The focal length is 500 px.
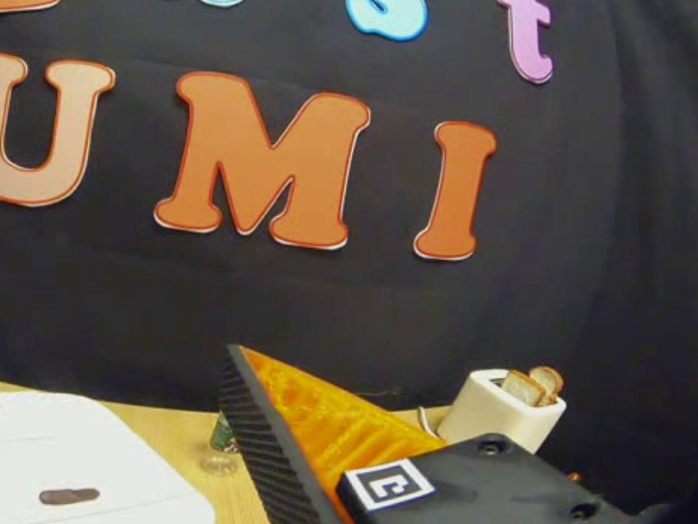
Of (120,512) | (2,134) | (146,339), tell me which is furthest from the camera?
(146,339)

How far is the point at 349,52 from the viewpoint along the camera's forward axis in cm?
77.1

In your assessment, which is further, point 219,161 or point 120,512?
point 219,161

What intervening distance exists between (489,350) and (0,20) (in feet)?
4.004

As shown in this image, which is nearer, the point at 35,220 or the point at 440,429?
the point at 35,220

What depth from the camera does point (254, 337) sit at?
0.883 meters

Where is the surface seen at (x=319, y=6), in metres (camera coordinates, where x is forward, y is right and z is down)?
(0.736, -0.013, -0.479)

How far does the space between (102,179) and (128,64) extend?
0.766 ft

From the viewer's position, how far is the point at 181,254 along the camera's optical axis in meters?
0.801

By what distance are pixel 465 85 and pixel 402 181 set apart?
0.230 metres

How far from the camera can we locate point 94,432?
47.4 cm

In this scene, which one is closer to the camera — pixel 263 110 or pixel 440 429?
pixel 263 110

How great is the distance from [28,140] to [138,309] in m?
0.404

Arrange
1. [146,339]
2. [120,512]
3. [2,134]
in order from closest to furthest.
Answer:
[120,512] < [2,134] < [146,339]

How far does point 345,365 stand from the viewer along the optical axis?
939mm

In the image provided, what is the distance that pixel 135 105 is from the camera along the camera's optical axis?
2.307 feet

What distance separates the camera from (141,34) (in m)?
0.673

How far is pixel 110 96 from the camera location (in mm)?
687

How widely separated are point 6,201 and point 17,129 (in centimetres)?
15.2

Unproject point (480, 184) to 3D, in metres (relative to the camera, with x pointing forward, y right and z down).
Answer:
(0.891, 0.255, -0.141)

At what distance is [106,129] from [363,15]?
0.506 metres

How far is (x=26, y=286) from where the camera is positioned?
0.744 meters

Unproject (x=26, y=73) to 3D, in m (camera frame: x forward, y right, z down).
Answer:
(0.630, -0.533, -0.365)
